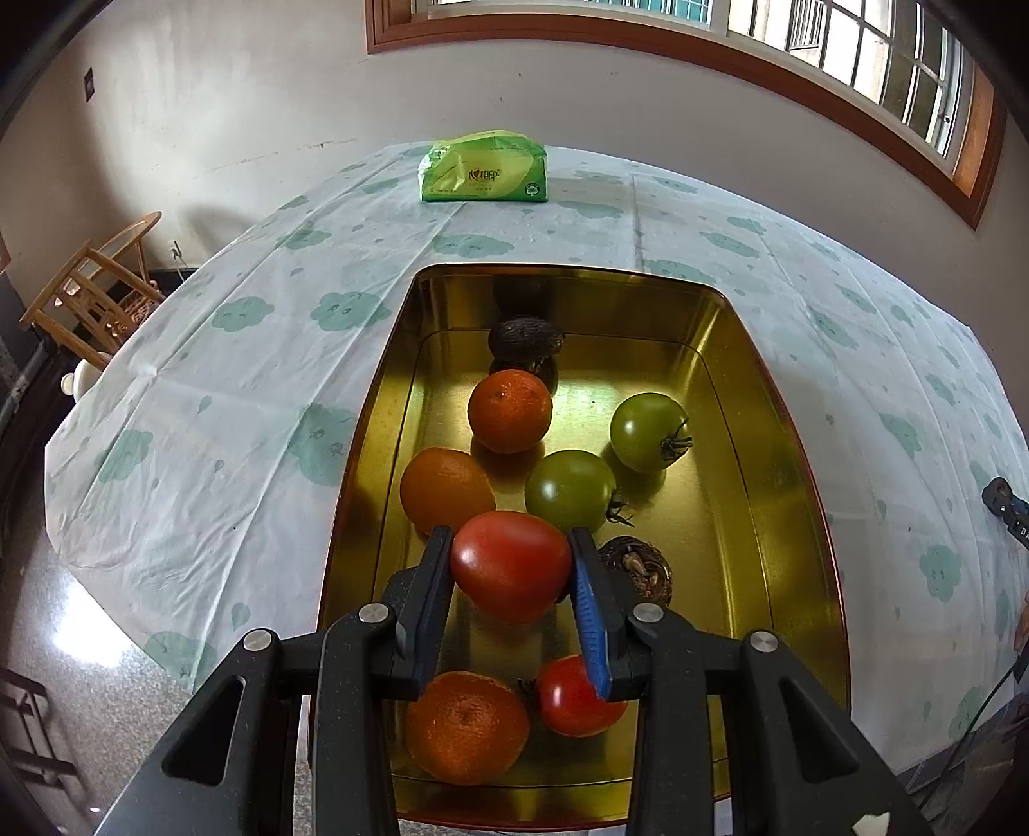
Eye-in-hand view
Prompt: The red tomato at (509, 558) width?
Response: 0.033 m

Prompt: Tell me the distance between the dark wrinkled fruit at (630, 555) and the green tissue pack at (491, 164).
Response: 0.385 m

